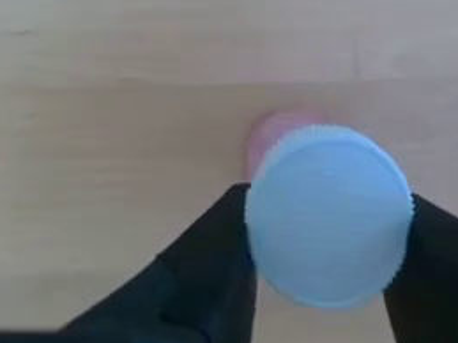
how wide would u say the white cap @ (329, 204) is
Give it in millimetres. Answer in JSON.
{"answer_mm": 25}
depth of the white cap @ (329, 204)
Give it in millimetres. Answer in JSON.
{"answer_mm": 83}
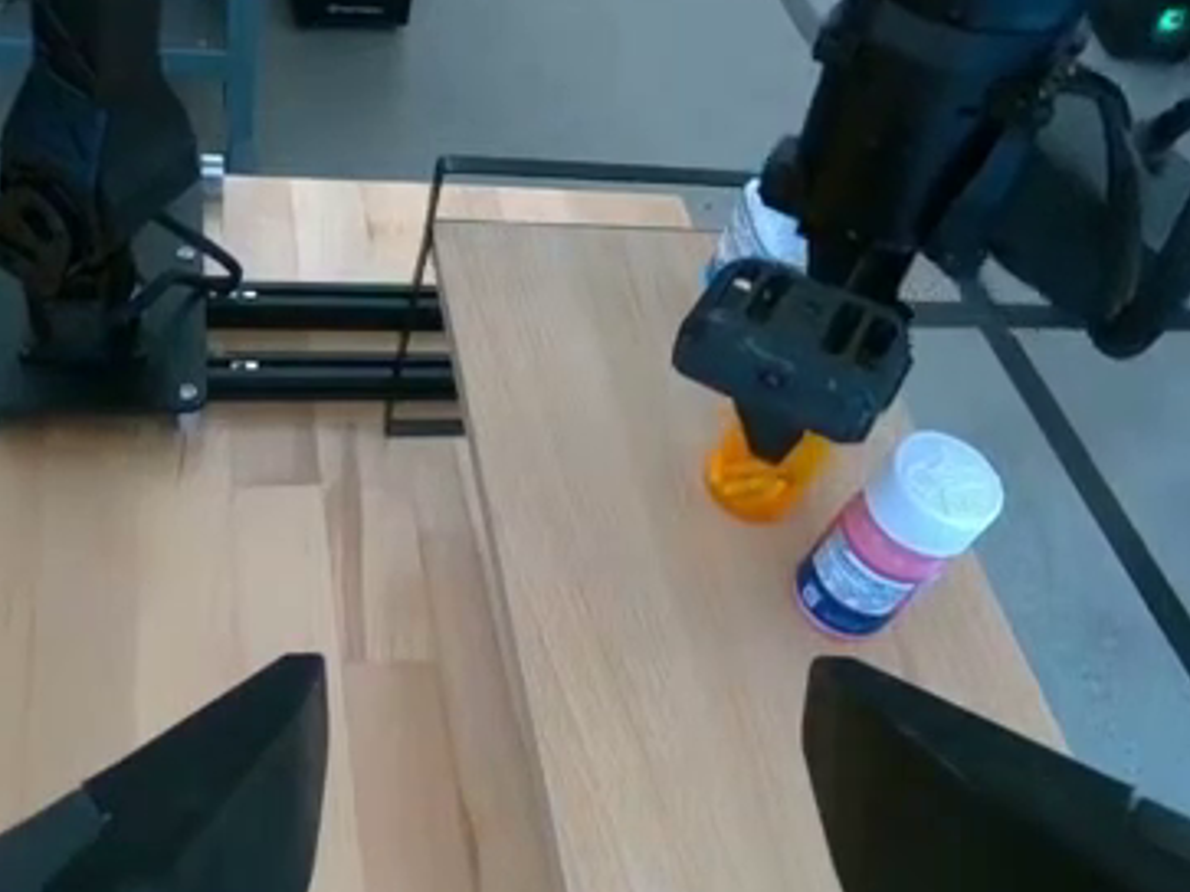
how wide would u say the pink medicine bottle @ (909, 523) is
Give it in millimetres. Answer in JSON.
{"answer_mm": 37}
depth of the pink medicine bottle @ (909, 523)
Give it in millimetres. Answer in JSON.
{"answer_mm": 337}
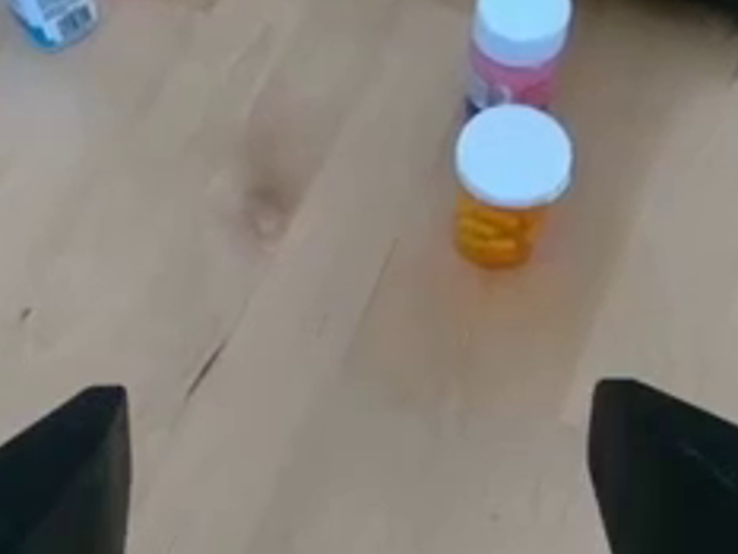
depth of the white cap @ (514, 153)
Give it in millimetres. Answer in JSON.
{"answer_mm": 404}
